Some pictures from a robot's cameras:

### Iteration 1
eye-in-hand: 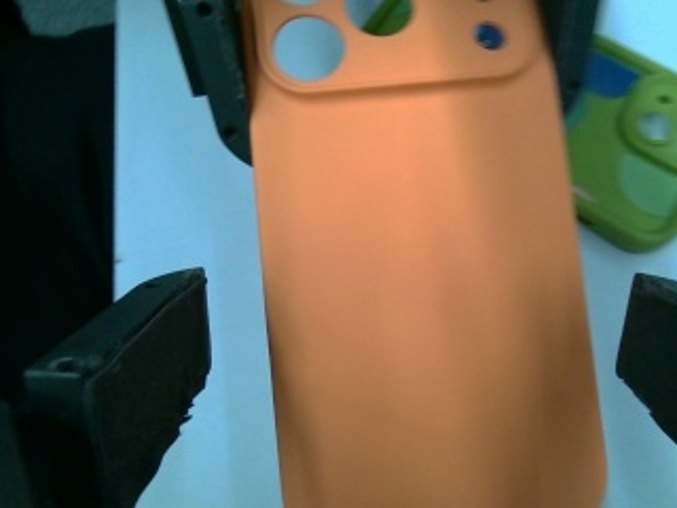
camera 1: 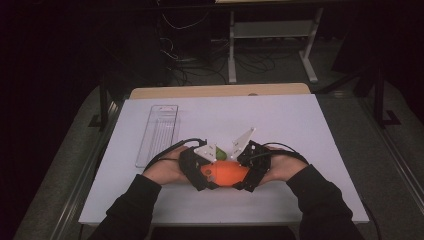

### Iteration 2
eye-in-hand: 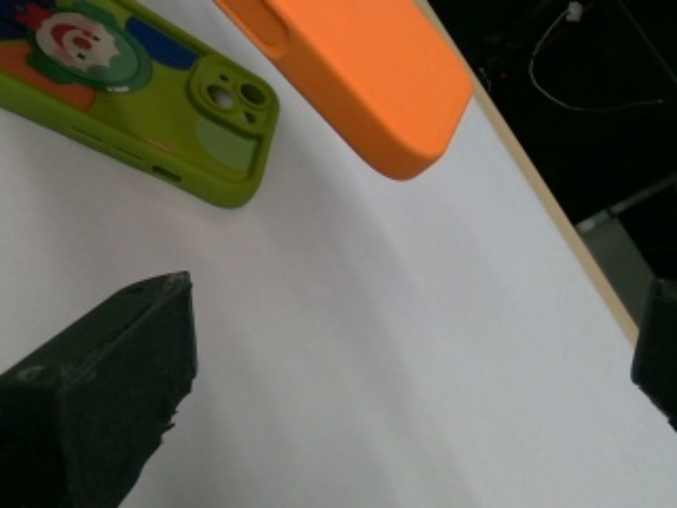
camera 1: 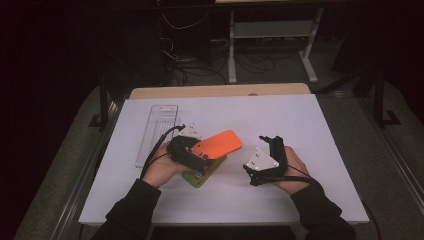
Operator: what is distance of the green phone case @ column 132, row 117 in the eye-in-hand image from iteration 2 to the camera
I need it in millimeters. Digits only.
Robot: 175
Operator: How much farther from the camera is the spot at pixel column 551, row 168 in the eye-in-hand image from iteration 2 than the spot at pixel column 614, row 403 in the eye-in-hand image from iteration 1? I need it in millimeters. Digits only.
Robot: 1193
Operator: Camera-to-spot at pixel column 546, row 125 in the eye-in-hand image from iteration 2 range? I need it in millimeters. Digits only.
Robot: 1354
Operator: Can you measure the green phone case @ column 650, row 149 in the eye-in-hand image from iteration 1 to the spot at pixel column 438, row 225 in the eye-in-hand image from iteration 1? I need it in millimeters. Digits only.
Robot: 129
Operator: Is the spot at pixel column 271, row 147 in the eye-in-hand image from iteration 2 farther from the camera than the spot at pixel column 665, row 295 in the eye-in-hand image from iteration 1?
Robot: yes
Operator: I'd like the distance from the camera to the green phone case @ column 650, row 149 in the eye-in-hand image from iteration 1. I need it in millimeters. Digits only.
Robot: 180
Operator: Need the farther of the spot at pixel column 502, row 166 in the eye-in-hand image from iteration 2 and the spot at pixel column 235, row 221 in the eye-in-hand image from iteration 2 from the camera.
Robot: spot at pixel column 502, row 166 in the eye-in-hand image from iteration 2
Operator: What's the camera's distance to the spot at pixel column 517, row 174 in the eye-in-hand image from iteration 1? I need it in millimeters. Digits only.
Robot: 116
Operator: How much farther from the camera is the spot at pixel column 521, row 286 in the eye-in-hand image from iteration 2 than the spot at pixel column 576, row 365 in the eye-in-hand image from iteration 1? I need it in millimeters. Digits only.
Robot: 196
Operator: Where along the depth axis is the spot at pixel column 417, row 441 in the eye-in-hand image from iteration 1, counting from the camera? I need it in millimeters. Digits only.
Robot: 104
